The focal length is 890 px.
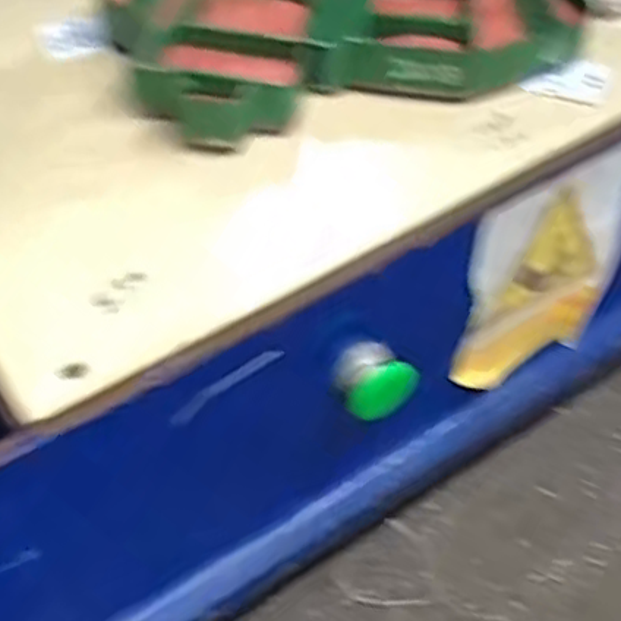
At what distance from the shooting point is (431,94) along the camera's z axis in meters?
0.53

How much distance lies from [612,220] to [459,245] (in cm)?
14.0

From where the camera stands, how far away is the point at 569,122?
0.54m

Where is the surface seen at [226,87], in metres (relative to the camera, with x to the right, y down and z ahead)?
(-0.048, -0.127, 0.503)

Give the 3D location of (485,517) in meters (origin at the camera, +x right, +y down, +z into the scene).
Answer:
(0.136, 0.161, 0.695)

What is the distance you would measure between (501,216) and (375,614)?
321 mm

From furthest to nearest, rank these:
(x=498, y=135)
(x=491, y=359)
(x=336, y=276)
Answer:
(x=491, y=359) → (x=498, y=135) → (x=336, y=276)

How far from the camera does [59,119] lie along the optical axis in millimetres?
544

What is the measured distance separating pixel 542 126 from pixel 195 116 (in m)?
0.21

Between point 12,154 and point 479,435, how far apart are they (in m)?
0.37

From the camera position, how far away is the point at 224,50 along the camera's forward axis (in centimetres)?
53.7

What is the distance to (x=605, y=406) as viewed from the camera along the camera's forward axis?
0.75 metres

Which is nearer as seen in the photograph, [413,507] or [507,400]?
[507,400]

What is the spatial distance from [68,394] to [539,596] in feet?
1.34

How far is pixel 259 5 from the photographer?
1.868 feet

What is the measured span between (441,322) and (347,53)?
17.0cm

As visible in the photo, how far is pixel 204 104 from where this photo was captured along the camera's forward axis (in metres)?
0.51

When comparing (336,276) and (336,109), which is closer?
(336,276)

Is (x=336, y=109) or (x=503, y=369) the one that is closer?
(x=336, y=109)

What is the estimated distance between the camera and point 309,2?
58.2cm

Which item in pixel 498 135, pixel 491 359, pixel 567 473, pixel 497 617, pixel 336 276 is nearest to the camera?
pixel 336 276

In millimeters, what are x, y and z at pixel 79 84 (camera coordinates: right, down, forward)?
(-146, -143, 554)

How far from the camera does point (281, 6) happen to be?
0.56 m
